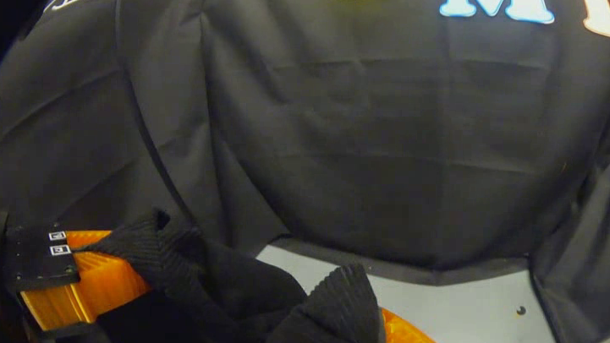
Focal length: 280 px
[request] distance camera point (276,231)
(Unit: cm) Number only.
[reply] 106.4
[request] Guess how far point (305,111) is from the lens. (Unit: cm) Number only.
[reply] 83.1
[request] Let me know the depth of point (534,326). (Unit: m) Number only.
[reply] 0.520
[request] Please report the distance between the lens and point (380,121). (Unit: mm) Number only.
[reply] 747
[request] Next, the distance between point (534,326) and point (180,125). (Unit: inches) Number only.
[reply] 56.0
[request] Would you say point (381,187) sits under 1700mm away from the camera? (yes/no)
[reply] yes
